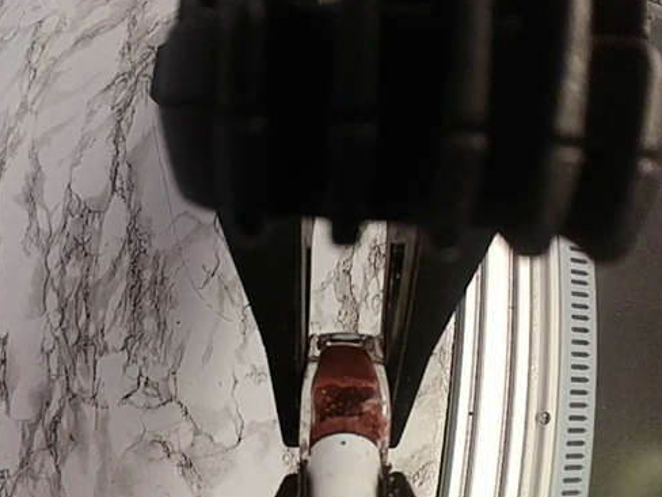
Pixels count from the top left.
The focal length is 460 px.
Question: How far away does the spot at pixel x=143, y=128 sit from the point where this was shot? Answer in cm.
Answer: The depth is 40.6 centimeters.

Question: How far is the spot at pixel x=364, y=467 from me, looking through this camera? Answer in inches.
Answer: I'd estimate 3.4 inches.

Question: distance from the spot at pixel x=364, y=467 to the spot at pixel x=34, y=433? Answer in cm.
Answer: Straight line: 35.8 centimeters.

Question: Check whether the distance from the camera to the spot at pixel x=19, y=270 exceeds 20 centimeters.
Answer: Yes

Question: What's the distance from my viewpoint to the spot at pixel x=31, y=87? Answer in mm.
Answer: Roughly 427 millimeters from the viewpoint.

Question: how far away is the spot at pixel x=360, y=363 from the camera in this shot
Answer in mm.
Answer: Maybe 108 millimeters.

